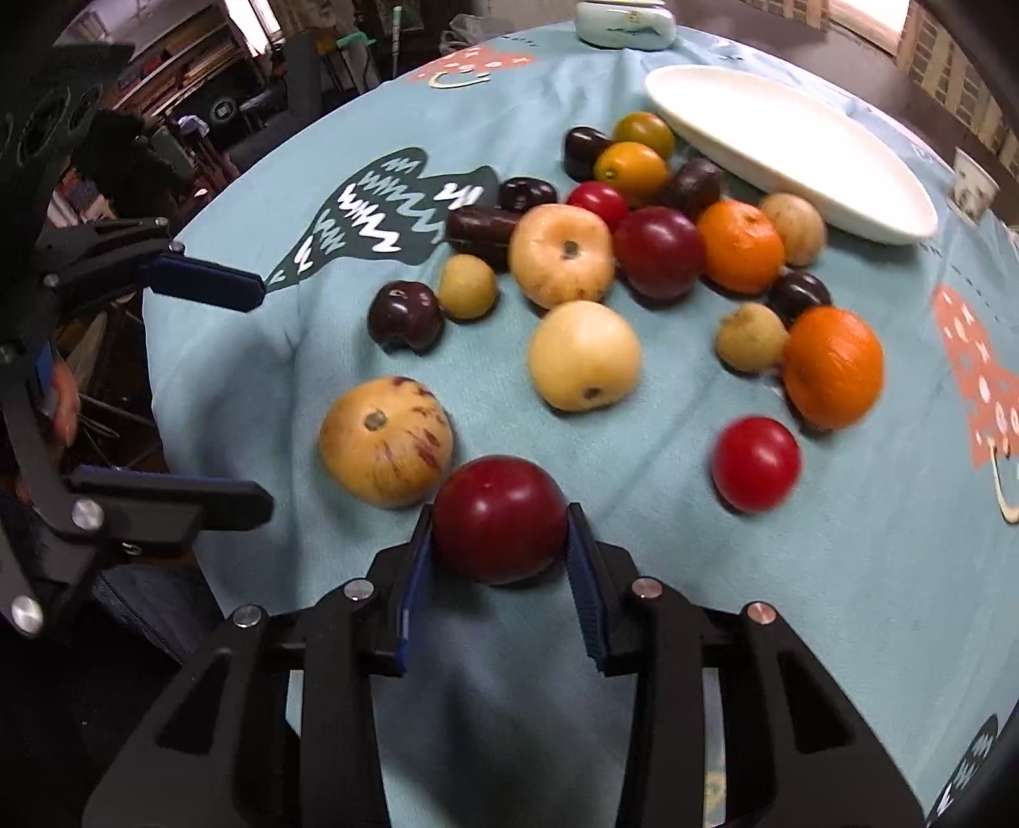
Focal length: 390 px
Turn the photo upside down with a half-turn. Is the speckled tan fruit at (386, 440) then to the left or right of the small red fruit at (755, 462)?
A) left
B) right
B)
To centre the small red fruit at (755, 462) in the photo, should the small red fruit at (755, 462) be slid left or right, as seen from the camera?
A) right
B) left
B)
